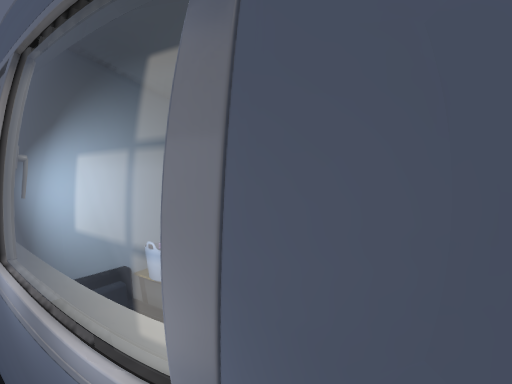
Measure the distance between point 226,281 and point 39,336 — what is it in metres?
0.429

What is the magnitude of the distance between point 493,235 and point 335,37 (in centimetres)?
15.2

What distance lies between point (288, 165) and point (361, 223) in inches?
2.00

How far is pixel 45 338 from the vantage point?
253mm

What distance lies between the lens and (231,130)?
148 mm

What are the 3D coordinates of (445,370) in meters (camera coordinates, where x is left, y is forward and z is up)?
(-0.124, 0.099, -0.117)

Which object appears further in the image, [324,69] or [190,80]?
[190,80]

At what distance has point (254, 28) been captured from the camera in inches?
5.69

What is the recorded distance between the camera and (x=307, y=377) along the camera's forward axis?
129 millimetres

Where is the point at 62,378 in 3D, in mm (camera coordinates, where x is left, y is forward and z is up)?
(330, 247, -318)

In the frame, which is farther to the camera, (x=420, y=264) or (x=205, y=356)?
(x=205, y=356)

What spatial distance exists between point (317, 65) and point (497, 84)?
0.399 feet

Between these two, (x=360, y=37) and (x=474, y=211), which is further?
(x=360, y=37)

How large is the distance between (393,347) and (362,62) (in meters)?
0.170

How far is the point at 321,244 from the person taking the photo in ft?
0.426

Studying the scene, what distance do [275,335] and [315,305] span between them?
0.109 ft

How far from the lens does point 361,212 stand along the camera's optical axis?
123mm

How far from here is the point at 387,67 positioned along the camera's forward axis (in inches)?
4.65

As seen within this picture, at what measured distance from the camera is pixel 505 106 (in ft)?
0.301

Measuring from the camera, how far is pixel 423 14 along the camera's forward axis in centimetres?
10.8

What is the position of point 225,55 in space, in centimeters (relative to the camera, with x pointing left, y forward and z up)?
(2.1, 15.1, 9.2)
